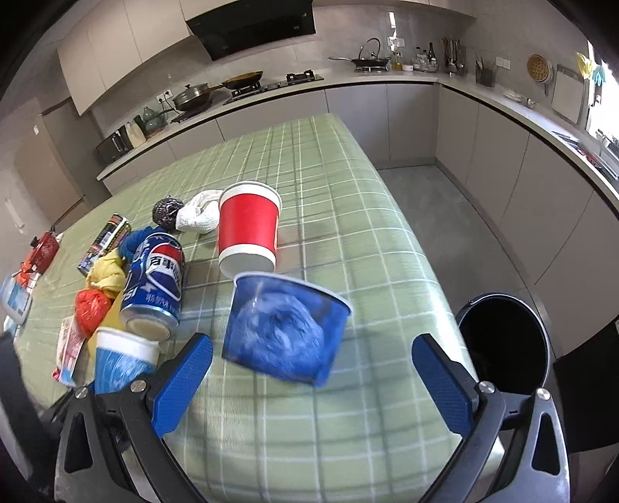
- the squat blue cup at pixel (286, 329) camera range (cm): 11.8
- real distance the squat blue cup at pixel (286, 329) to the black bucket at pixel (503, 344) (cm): 55.4
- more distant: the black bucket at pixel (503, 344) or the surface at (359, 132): surface at (359, 132)
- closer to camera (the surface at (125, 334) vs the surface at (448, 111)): surface at (125, 334)
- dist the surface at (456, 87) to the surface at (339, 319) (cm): 178.4
